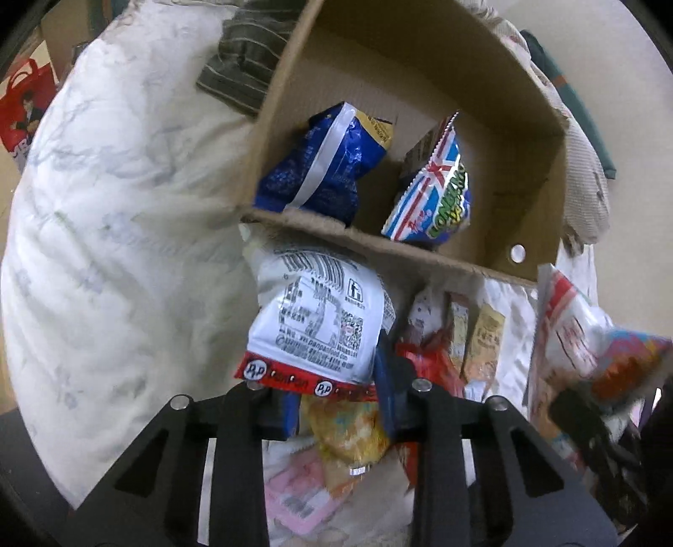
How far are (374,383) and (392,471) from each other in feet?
0.520

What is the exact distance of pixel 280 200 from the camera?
0.508 feet

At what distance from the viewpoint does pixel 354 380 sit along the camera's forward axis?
0.095m

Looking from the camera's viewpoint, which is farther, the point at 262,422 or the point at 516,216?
the point at 516,216

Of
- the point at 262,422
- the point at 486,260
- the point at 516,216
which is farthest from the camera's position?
the point at 486,260

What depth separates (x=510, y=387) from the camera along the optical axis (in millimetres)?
266

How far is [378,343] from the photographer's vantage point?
10.6 centimetres

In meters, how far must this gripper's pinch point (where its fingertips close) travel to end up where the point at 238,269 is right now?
0.077

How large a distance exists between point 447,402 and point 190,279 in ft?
0.488

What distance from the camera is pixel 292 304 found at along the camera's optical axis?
8.3 cm

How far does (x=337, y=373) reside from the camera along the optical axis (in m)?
0.091

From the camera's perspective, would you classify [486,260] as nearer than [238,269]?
No

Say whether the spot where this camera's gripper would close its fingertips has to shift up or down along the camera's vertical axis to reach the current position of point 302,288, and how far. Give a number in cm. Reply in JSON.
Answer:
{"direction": "up", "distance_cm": 2.9}

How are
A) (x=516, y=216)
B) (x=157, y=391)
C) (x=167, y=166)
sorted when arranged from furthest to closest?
(x=516, y=216) > (x=167, y=166) > (x=157, y=391)

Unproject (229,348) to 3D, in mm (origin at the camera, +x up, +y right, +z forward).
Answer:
(-48, -68, 146)

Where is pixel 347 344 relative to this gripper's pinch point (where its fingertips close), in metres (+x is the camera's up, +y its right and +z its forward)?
(0.007, 0.004, -0.036)

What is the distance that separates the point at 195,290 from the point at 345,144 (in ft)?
0.412

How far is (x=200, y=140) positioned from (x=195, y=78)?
0.076 metres

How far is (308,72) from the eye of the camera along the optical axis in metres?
0.159

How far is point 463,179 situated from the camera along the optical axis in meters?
0.162

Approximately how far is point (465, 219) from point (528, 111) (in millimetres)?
161

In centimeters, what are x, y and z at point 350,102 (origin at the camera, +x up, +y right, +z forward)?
(13.5, 1.0, 17.8)

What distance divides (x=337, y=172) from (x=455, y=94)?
0.614ft

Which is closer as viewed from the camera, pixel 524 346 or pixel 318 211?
pixel 318 211

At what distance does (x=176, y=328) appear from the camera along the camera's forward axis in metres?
0.133

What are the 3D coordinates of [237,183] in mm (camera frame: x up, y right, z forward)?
(60, -70, 164)

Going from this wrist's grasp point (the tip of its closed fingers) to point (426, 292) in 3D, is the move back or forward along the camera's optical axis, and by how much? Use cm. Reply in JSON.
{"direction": "forward", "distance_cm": 8.4}
